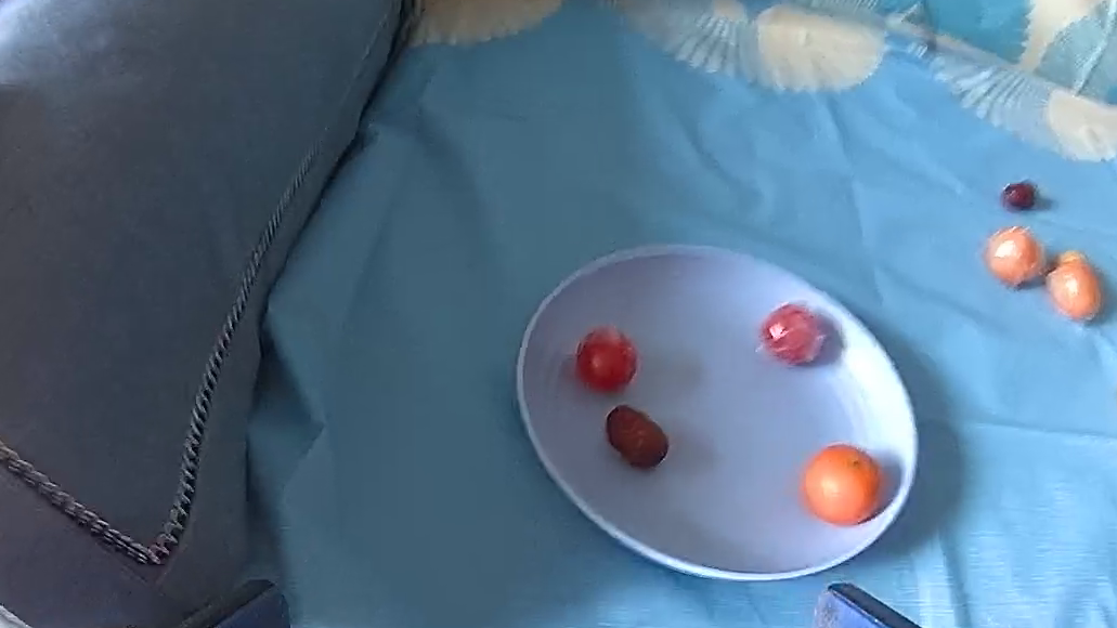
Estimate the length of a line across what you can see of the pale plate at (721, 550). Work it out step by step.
True size ~ 20.0 cm
Edges: (529, 320), (903, 507)
Size in pixels = sqrt((903 - 529)**2 + (507 - 320)**2) = 418 px
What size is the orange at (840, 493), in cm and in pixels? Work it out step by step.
True size ~ 3.7 cm
Edges: (835, 525), (850, 446)
Size in pixels = sqrt((850 - 835)**2 + (525 - 446)**2) = 80 px
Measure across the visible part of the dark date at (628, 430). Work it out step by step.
True size ~ 3.3 cm
Edges: (609, 411), (660, 463)
Size in pixels = sqrt((660 - 609)**2 + (463 - 411)**2) = 73 px
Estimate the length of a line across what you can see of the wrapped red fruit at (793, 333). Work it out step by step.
True size ~ 3.7 cm
Edges: (764, 319), (825, 349)
Size in pixels = sqrt((825 - 764)**2 + (349 - 319)**2) = 68 px
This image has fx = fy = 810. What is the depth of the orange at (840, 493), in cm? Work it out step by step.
Distance from the camera = focal length * true size / size in pixels = 810 * 3.7 / 80 = 37.5 cm
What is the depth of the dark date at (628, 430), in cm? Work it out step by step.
Distance from the camera = focal length * true size / size in pixels = 810 * 3.3 / 73 = 36.6 cm
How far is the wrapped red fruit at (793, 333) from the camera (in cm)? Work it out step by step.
Distance from the camera = focal length * true size / size in pixels = 810 * 3.7 / 68 = 44.1 cm
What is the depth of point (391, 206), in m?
0.472
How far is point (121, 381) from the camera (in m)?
0.260
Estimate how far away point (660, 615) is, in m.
0.330
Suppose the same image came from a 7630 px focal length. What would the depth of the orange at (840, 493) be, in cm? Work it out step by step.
Distance from the camera = focal length * true size / size in pixels = 7630 * 3.7 / 80 = 352.9 cm
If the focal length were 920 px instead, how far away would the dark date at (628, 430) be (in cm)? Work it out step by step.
Distance from the camera = focal length * true size / size in pixels = 920 * 3.3 / 73 = 41.6 cm
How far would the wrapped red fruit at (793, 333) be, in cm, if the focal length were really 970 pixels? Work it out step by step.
Distance from the camera = focal length * true size / size in pixels = 970 * 3.7 / 68 = 52.8 cm
